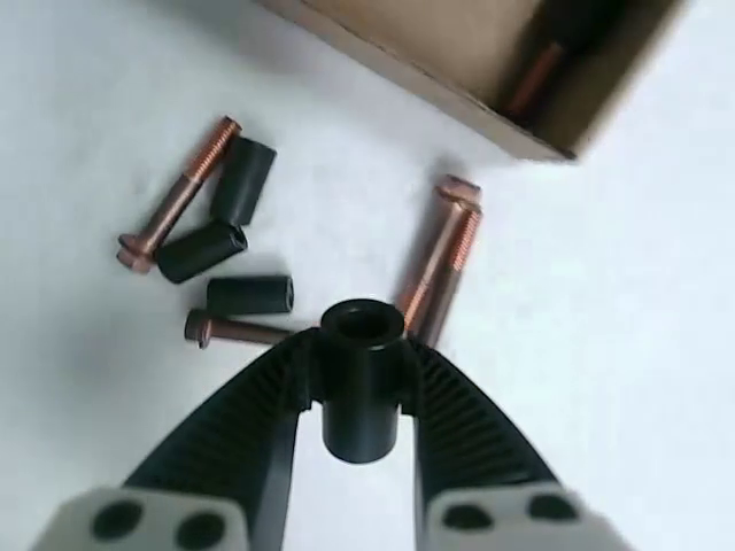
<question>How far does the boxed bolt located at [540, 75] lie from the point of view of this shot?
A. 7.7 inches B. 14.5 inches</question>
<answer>A.</answer>
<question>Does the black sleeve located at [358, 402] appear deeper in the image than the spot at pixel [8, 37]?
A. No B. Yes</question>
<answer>A.</answer>
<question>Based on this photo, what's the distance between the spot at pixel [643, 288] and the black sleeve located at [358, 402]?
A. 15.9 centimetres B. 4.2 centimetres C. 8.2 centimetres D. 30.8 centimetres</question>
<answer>A.</answer>
